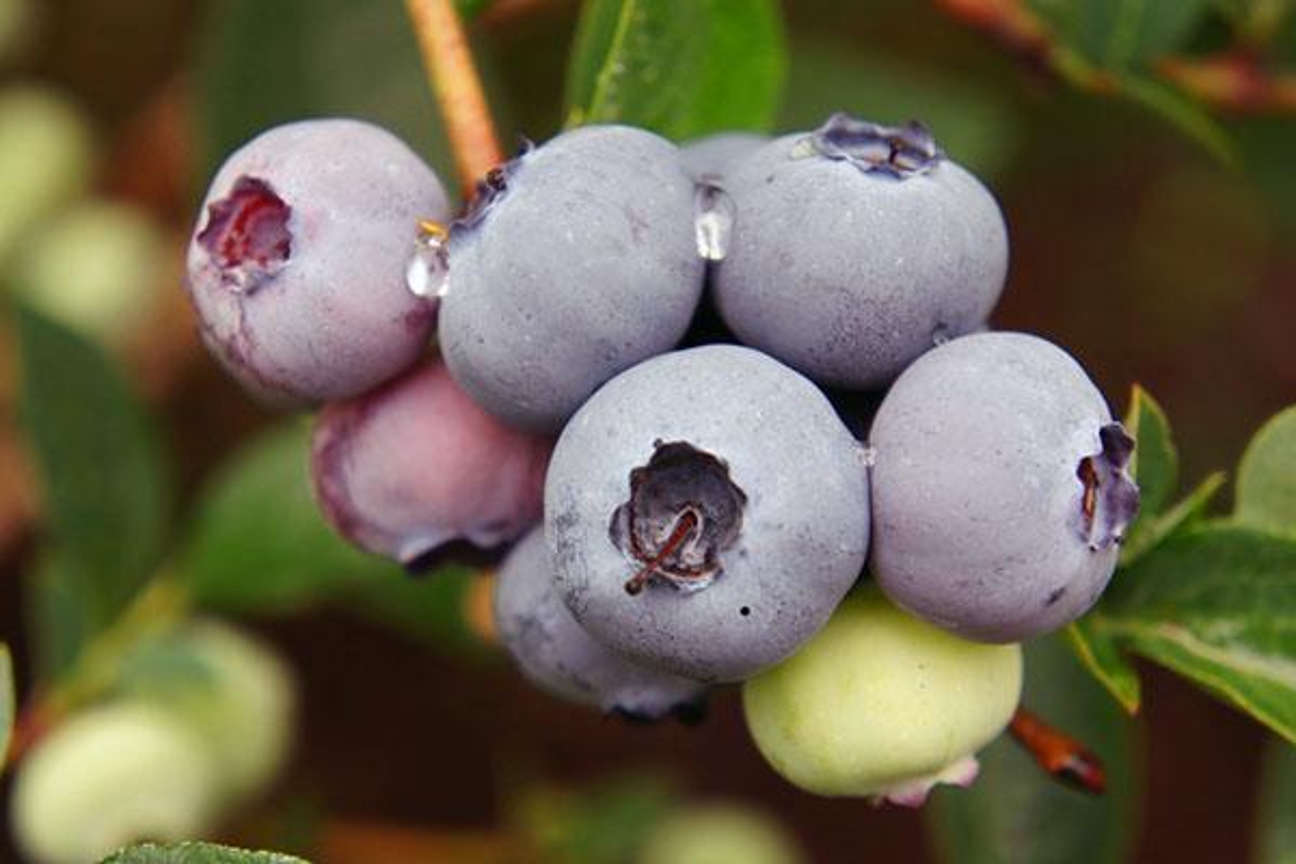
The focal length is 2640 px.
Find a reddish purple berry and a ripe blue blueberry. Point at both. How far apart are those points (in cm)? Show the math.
Reddish purple berry: at (314, 260), depth ≈ 13.3 cm
Ripe blue blueberry: at (705, 510), depth ≈ 12.2 cm
Offset across the image ≈ 2.3 cm
Depth offset = 13.3 − 12.2 = 1.1 cm
Straight-line distance = √(offset across the image² + depth offset²) = √(2.3² + 1.1²) = 2.5 cm
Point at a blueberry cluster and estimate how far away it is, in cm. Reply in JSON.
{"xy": [681, 407], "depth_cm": 12.1}
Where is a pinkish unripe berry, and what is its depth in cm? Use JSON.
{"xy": [424, 469], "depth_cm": 13.8}
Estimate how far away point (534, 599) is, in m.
0.136
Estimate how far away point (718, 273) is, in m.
0.132
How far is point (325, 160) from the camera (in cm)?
13.6
